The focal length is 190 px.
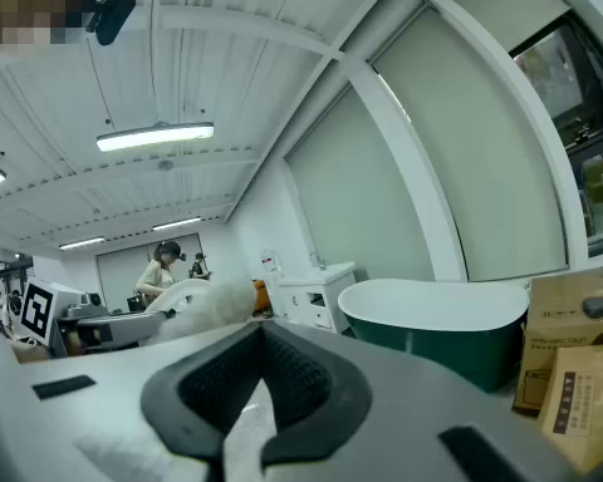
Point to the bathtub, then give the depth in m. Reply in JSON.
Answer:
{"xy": [435, 318], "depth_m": 1.279}

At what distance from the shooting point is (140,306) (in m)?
3.424

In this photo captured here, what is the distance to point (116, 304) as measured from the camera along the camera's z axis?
124.56 inches

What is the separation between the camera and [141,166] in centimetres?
173.5

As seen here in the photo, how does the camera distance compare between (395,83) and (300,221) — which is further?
(300,221)

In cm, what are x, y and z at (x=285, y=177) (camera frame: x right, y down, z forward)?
(-21.4, -92.2, 264.3)

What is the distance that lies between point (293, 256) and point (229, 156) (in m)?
1.802

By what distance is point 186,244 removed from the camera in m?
4.151

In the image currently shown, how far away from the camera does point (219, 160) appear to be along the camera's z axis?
7.645ft

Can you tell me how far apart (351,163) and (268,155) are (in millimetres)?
1505

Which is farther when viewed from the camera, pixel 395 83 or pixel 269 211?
pixel 269 211

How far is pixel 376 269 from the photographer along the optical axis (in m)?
1.973

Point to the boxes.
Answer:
(589,360)

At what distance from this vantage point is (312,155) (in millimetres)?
2279

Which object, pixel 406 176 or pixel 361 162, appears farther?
pixel 361 162

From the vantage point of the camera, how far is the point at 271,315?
346.3cm

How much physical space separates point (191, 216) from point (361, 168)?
12.347 ft

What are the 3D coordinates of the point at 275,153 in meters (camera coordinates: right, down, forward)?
(-0.359, -1.300, 2.610)

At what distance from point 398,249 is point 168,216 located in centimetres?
430.1
